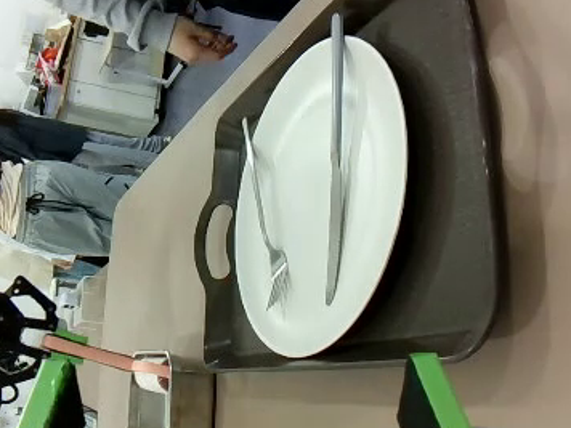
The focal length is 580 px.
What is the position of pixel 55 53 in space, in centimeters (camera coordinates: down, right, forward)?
(-125.6, -177.8, 416.0)

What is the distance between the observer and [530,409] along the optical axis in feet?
0.876

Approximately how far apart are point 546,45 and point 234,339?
41.3cm

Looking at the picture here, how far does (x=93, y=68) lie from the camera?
173.56 inches

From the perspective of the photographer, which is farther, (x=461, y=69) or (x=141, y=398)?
(x=141, y=398)

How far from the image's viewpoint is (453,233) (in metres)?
0.338

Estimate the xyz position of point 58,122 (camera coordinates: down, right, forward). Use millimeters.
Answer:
(-709, -1739, 4198)

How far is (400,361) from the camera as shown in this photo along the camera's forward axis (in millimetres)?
336

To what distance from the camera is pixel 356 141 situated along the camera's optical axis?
42.2cm

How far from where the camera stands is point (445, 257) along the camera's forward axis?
0.342m

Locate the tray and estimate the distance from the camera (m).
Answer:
(459, 159), 0.343 m

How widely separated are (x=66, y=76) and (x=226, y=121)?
4003mm

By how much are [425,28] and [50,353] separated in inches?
20.49

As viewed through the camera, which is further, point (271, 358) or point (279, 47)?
point (279, 47)

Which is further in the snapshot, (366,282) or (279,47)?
(279,47)

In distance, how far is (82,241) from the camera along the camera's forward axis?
76.16 inches

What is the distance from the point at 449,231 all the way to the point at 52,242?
1785mm

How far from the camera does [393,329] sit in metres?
0.373
